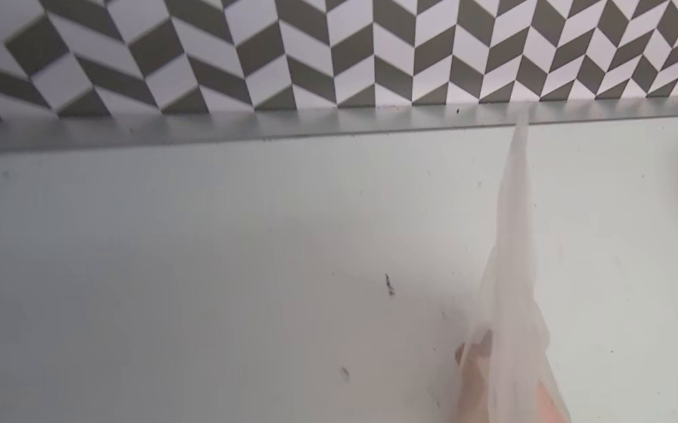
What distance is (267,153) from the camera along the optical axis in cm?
33.2

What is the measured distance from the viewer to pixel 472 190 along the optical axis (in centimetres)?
30.7

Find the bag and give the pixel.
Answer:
[512,359]

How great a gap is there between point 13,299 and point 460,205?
233 millimetres

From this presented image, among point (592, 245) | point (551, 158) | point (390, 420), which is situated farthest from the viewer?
point (551, 158)

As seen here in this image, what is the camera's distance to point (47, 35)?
0.317 m

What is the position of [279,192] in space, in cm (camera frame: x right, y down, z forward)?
(-3.1, -0.9, 31.3)

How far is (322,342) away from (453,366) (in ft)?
0.233

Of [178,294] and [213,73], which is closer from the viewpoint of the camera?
[178,294]

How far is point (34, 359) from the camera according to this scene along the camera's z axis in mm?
261

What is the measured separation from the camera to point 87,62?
0.327 metres

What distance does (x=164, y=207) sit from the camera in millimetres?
311

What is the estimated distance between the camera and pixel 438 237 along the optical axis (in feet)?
0.941

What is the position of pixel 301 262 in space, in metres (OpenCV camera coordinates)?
(-0.019, 0.029, 0.282)

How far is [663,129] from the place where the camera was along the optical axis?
333 mm

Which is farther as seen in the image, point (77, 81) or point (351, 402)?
point (77, 81)

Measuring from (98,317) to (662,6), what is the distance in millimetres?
380

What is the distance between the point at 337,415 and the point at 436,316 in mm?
72
